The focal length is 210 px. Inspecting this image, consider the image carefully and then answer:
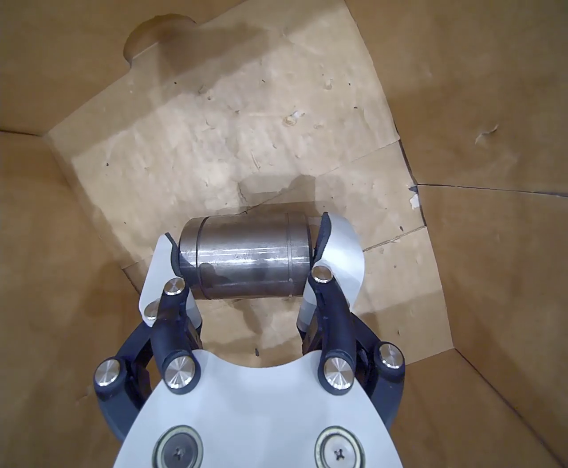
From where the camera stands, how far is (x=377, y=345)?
72 mm

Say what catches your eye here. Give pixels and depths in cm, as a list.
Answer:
- metal cylinder [244, 259]: 10.7 cm

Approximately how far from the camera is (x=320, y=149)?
0.14 metres

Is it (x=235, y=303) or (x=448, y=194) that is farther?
(x=235, y=303)

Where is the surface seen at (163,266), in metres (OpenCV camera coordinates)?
(-0.049, 0.017, 0.100)

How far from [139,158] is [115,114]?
0.105 feet

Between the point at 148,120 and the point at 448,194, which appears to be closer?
the point at 448,194

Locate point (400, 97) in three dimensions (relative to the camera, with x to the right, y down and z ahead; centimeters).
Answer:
(7.4, -7.4, 11.3)

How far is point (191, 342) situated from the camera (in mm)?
72

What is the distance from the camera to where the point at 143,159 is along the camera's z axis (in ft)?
0.47

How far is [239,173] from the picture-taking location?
0.14m

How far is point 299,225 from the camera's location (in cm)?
11.2

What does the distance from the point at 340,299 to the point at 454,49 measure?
4.15 inches

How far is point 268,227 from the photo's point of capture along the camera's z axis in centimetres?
11.3

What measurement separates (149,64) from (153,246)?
0.12m

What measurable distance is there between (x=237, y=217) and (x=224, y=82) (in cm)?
8.5

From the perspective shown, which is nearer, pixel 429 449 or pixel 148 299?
pixel 148 299

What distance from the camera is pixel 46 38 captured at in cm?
8.3
